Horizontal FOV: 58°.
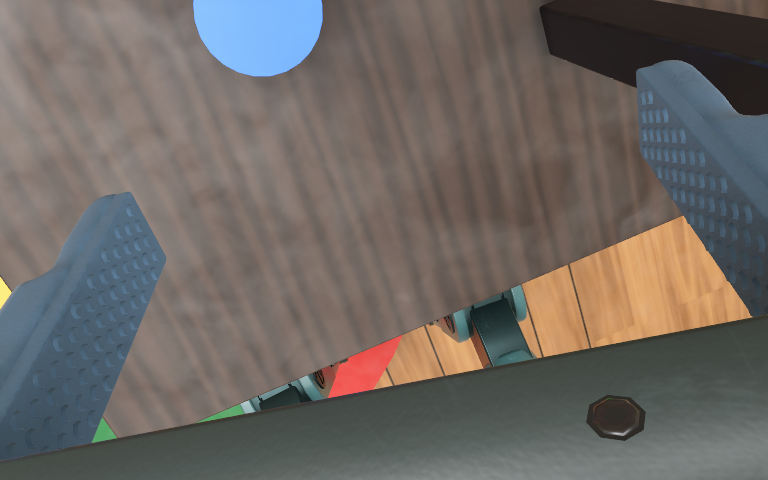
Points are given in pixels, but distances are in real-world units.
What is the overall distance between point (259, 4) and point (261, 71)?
31mm

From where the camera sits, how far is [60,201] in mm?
390

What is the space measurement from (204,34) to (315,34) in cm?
5.2

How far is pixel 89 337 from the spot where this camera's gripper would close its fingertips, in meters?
0.07

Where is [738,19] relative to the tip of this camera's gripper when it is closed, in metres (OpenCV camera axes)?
(0.141, -0.072, 0.120)

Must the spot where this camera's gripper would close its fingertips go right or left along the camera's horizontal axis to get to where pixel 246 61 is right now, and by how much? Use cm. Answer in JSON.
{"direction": "left", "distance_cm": 6.6}

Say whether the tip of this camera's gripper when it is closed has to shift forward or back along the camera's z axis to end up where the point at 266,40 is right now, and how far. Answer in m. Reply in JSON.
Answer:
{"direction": "forward", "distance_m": 0.177}

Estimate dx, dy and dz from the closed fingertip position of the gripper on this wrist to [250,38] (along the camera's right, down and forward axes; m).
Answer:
(-0.063, -0.081, 0.175)

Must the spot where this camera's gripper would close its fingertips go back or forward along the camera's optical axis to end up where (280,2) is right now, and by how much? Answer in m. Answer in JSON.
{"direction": "forward", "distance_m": 0.171}

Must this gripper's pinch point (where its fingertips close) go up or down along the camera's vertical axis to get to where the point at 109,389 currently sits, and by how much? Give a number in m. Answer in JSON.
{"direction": "down", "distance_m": 0.043}

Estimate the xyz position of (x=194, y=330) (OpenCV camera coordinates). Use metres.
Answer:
(-0.121, 0.058, 0.440)

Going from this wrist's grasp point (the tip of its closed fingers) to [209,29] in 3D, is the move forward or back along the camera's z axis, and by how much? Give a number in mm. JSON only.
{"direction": "forward", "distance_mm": 170}

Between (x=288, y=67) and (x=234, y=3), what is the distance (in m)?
0.04

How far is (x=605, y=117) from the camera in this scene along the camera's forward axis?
1.432ft

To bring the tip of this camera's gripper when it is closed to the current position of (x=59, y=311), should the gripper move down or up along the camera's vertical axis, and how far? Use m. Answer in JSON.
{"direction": "down", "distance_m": 0.028}

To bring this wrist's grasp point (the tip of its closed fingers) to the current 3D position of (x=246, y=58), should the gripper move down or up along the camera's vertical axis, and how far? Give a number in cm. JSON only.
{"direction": "up", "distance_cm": 7.2}

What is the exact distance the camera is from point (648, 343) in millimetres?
64

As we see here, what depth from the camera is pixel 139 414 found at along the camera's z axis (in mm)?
457

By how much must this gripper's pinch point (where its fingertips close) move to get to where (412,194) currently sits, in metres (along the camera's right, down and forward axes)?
(0.018, -0.013, 0.280)

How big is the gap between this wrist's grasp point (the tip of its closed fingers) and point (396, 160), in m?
0.27
